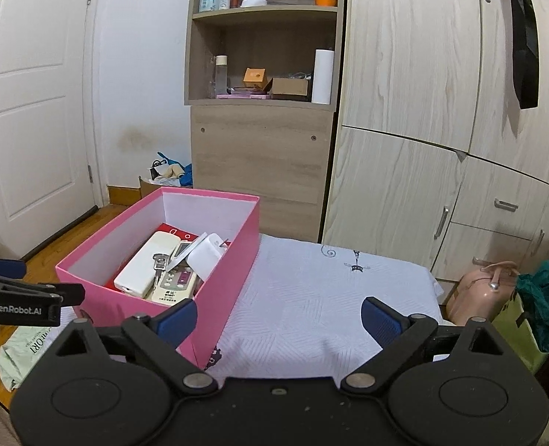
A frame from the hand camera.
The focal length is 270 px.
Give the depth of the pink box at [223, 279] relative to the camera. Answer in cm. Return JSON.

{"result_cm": 32.5}

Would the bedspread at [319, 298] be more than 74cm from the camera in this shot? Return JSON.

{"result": false}

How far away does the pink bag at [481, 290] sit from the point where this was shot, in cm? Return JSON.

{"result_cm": 65.0}

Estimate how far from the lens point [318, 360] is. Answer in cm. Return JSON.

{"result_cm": 30.9}

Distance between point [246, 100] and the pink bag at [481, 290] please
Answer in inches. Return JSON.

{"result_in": 36.2}

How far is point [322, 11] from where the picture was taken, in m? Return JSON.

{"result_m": 0.618}

